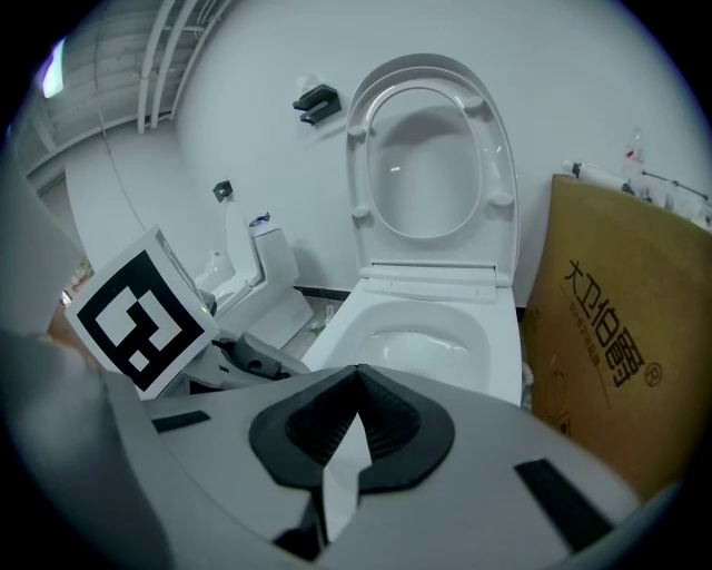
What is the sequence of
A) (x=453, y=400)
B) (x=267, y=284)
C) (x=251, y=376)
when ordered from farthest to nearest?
(x=267, y=284) > (x=251, y=376) > (x=453, y=400)

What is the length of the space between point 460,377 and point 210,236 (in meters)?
2.369

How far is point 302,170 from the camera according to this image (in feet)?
2.463

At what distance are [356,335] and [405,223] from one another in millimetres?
294

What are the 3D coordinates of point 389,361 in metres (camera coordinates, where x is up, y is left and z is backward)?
(-0.208, -0.086, -0.427)

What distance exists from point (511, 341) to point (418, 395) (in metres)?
0.262

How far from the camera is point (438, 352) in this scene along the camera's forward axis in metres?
0.380

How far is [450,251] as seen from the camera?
340 mm

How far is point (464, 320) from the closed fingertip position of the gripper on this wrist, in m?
0.294

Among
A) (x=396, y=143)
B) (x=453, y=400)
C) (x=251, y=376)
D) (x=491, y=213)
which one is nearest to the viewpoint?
(x=453, y=400)

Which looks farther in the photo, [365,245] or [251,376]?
[365,245]

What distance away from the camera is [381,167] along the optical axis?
37.3 centimetres

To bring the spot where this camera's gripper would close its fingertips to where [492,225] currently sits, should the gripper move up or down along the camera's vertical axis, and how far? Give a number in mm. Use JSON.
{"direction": "up", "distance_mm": 170}

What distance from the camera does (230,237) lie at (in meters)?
0.830

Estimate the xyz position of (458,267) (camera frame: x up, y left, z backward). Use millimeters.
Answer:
(37, -229, -348)

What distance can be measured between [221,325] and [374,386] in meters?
0.878

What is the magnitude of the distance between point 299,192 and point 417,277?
0.810m

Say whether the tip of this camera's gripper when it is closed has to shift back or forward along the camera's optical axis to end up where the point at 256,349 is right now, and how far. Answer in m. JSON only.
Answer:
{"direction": "forward", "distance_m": 0.022}

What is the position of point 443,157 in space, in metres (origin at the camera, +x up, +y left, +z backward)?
(0.285, -0.192, -0.303)

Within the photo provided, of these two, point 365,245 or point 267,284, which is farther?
point 267,284

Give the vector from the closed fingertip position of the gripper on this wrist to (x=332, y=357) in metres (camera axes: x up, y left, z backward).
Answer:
(-0.083, 0.041, -0.187)

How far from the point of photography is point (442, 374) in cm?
35.8

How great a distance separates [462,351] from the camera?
33.3cm

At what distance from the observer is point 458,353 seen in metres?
0.338

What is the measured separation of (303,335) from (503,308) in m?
0.989

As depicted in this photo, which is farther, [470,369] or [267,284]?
[267,284]

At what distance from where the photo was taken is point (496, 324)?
24.4 cm
